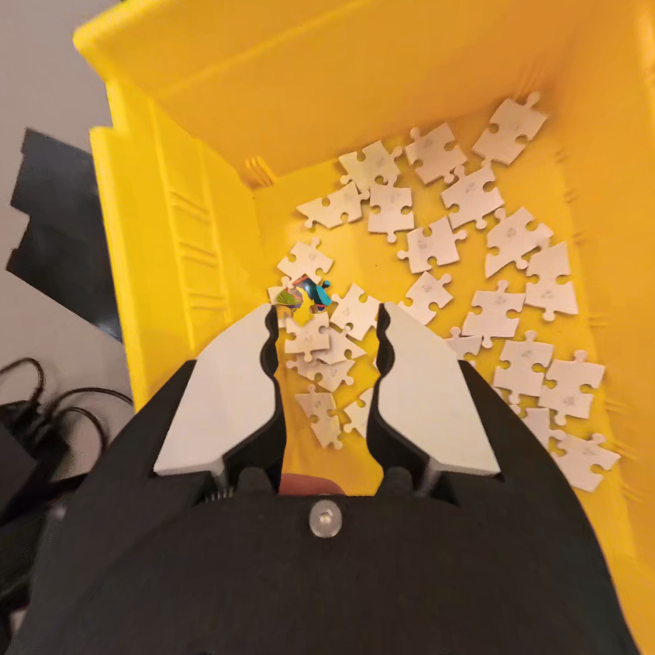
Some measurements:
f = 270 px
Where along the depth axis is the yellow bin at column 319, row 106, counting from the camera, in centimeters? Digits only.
14.2
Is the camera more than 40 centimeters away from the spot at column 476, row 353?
No
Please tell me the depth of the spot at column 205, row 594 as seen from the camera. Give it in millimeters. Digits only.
41
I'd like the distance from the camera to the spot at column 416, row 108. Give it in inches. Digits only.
6.0
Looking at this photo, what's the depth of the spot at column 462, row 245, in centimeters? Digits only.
16.2
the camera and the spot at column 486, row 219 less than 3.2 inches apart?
No
